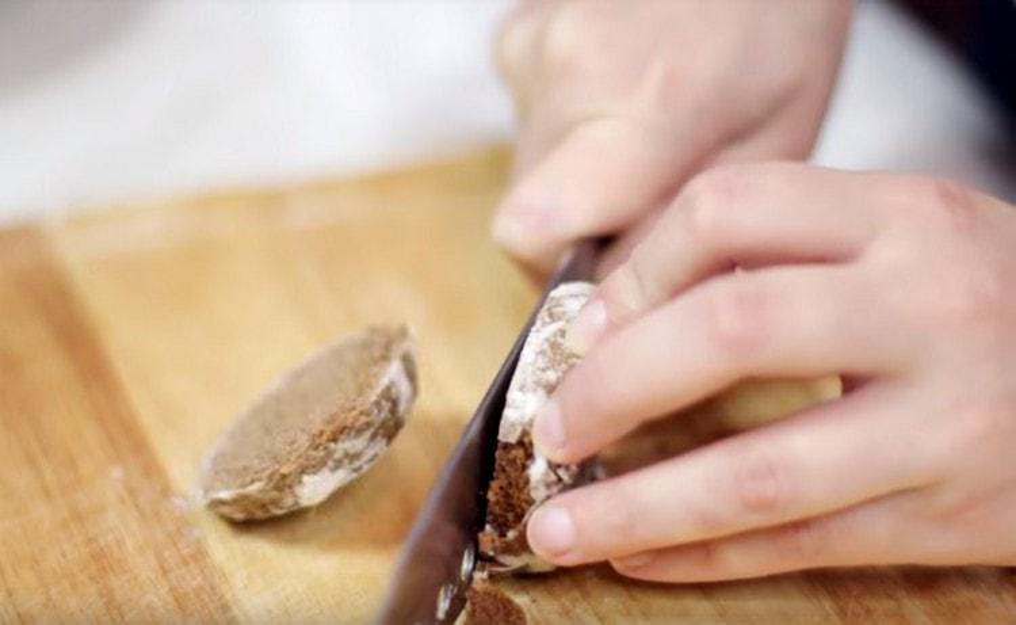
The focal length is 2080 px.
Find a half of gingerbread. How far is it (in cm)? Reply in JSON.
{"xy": [516, 437], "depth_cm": 39.8}
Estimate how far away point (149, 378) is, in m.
0.475
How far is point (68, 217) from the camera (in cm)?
52.2
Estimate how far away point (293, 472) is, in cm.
41.8
